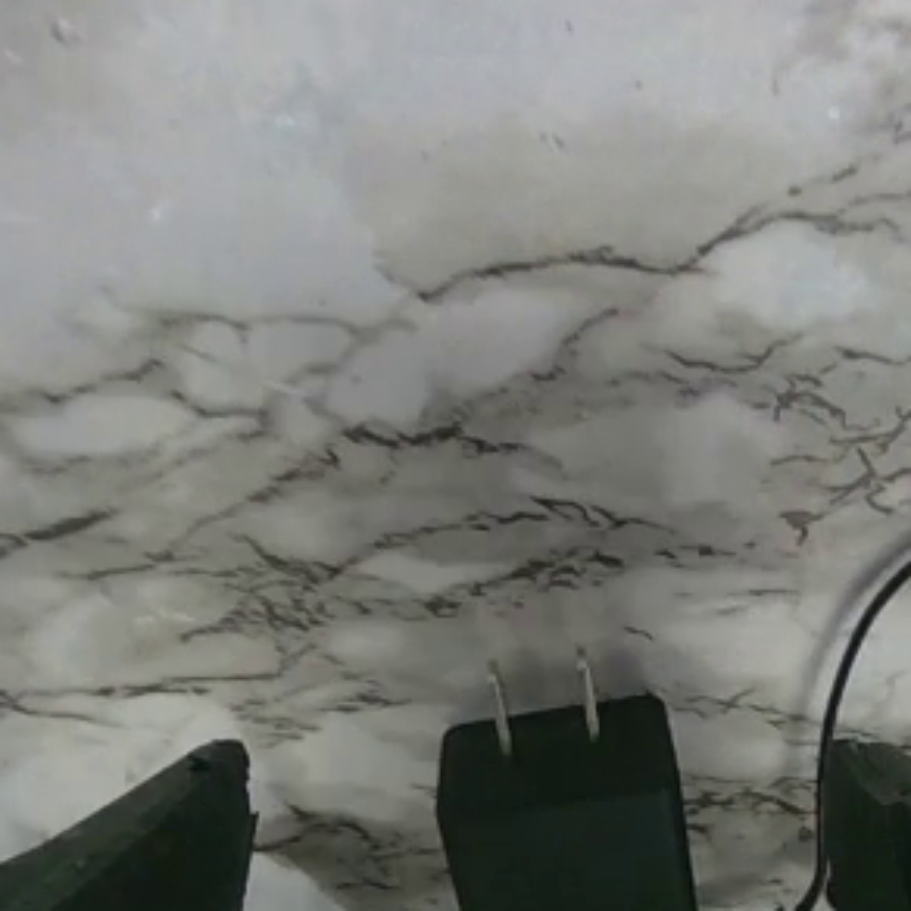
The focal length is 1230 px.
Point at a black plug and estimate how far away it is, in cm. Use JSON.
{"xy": [556, 800], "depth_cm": 17.2}
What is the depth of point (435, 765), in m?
0.20
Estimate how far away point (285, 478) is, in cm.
17.3
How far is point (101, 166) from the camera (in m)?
0.15
